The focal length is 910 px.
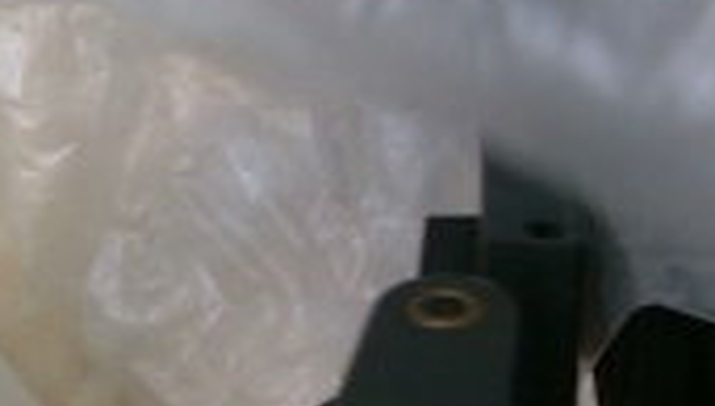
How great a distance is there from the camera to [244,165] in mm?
173

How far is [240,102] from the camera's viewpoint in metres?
0.177

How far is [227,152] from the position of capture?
0.175m

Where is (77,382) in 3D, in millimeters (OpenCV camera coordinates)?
(-48, 31, 170)

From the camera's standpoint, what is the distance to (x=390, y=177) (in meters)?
0.161

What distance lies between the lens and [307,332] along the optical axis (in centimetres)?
16.2

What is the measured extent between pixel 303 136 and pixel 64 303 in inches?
2.06

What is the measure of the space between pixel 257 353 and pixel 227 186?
31 millimetres

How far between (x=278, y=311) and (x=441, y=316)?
0.093 metres

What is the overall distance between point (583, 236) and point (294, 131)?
0.093 metres

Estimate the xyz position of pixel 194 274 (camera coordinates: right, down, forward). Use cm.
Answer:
(-2.9, 1.3, 17.2)

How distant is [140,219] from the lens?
0.178 meters

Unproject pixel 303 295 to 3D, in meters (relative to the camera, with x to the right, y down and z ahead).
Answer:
(-0.009, 0.016, 0.164)

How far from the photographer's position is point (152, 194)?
0.179m

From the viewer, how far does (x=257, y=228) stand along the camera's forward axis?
0.170 m

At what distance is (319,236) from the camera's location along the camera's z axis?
0.165m

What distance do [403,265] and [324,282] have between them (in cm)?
1.6
